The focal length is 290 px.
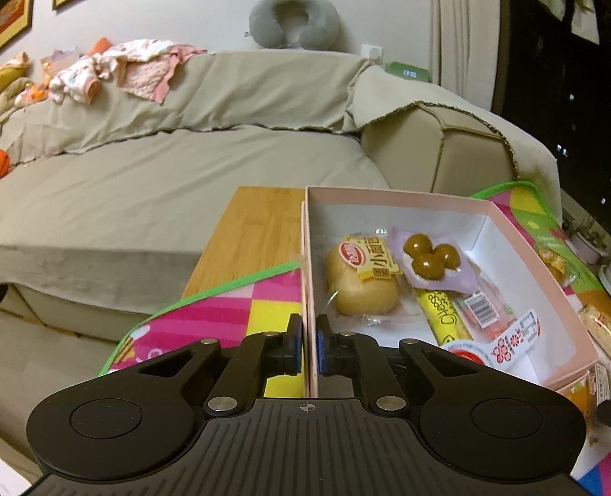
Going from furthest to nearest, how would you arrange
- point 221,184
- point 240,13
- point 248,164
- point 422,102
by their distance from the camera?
point 240,13
point 248,164
point 221,184
point 422,102

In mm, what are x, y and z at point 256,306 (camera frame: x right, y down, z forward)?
(-40, 43, 220)

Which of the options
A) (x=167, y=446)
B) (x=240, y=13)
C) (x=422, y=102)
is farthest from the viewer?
(x=240, y=13)

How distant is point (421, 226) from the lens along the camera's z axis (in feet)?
0.853

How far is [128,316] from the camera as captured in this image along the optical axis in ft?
1.730

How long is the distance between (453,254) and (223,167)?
509 mm

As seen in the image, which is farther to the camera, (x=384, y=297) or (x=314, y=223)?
(x=314, y=223)

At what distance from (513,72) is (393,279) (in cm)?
79.6

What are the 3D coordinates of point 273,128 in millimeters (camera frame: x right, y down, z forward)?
(-109, -394, 854)

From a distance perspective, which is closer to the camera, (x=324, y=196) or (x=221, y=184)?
(x=324, y=196)

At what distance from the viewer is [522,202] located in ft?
1.257

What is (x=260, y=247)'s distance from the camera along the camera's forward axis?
0.954ft

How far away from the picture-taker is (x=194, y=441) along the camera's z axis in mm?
46

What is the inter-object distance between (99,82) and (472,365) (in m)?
1.220

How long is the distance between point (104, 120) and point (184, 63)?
1.274 ft

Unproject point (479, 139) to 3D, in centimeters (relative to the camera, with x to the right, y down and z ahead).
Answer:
(24.9, -16.3, 33.5)

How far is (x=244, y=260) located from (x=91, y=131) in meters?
1.077

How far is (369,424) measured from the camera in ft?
0.167

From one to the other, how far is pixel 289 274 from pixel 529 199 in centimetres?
43.8

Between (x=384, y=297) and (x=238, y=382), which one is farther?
(x=384, y=297)

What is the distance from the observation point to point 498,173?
36.0 centimetres

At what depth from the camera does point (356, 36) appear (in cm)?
87.9

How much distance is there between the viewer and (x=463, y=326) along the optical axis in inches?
7.44
